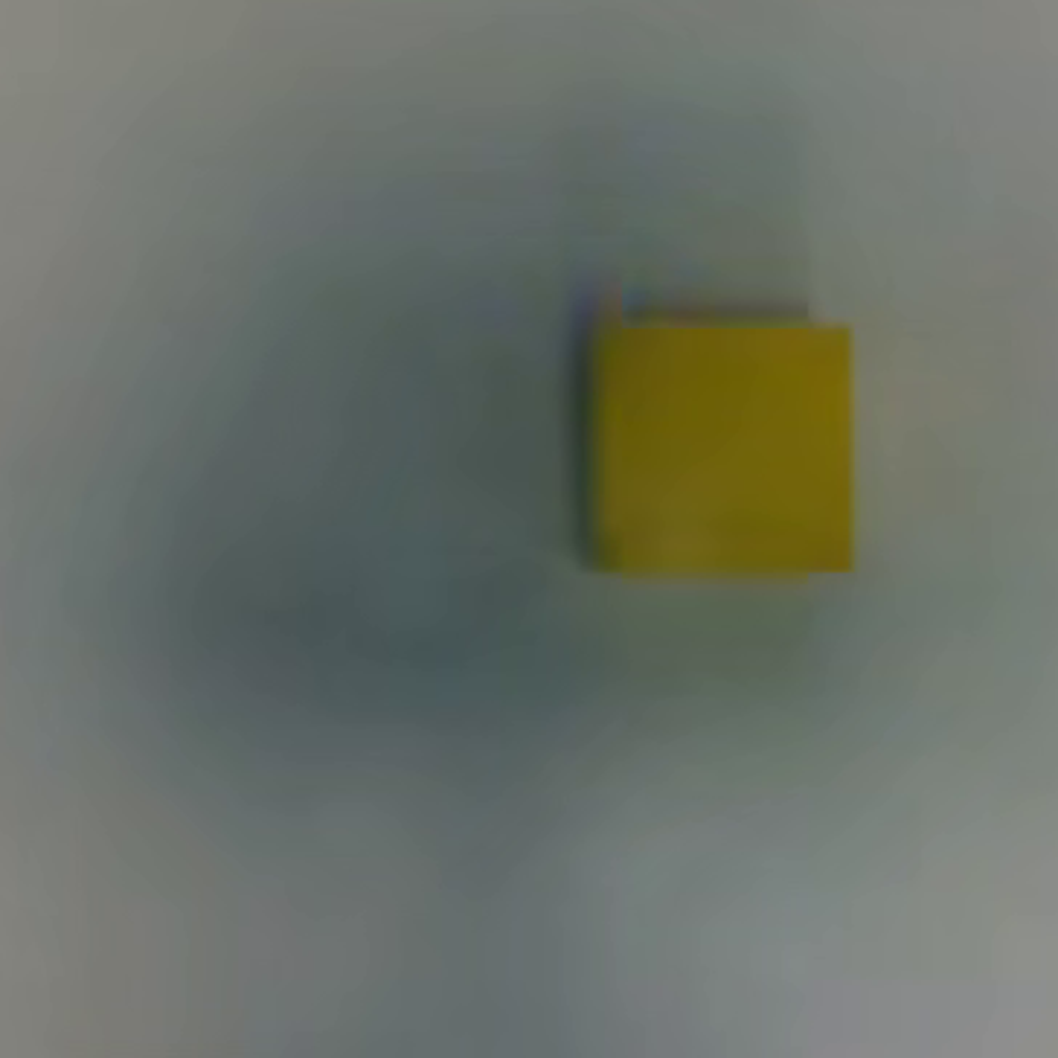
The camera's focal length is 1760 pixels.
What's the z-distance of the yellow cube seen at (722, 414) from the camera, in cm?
28.6 centimetres
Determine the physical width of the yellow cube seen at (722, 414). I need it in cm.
4.2 centimetres
